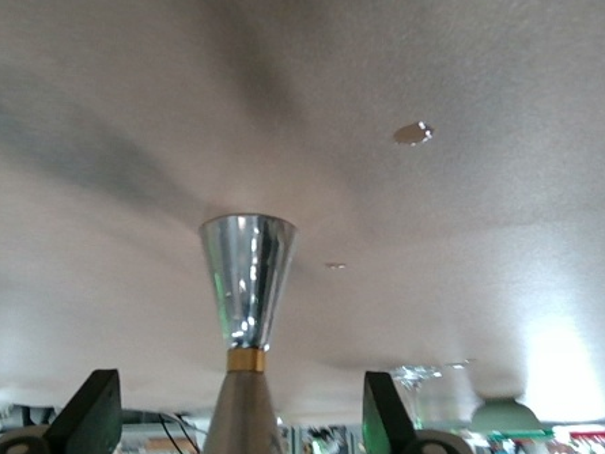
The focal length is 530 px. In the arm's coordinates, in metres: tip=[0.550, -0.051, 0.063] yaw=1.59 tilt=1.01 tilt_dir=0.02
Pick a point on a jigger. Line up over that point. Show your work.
Jigger: pixel (248, 288)
Going straight down, the gripper lands at: (240, 207)
Offset right in the image ≈ 0.002 m
Offset up in the image ≈ -0.022 m
Image right, in the arm's axes = (cos(yaw), sin(yaw)) = (cos(1.59), sin(1.59)) = (-0.019, 1.000)
Image up, in the arm's axes = (-sin(yaw), cos(yaw)) = (-1.000, -0.019)
Move = offset right × image right + offset up × image up = 0.002 × (-0.019, 1.000) + (-0.022) × (-1.000, -0.019) = (0.022, 0.002) m
Goal = tip + move = (0.550, -0.051) + (0.022, 0.002) = (0.572, -0.049) m
Distance to move = √(0.022² + 0.002²) = 0.022 m
Lined up to begin with (within 0.02 m)? 0.022 ≥ 0.02, so no
